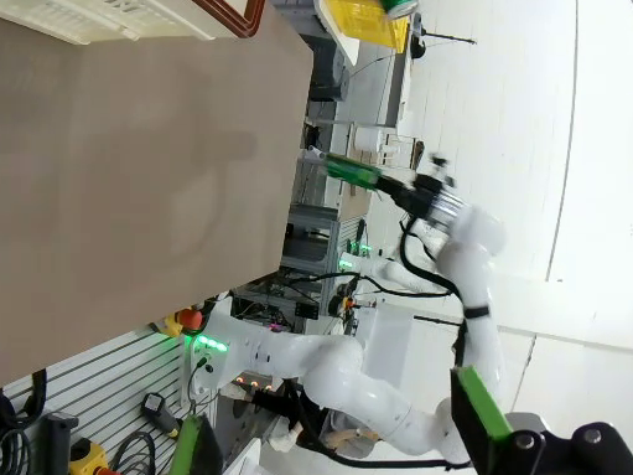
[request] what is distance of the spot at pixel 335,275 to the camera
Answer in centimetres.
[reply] 274.1 cm
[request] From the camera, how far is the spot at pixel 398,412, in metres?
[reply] 0.914 m
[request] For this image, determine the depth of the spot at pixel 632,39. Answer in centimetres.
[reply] 349.9 cm
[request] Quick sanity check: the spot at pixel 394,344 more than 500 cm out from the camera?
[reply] No
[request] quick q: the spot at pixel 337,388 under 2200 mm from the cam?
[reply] Yes
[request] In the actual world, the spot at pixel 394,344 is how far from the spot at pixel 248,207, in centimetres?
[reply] 215.3 cm
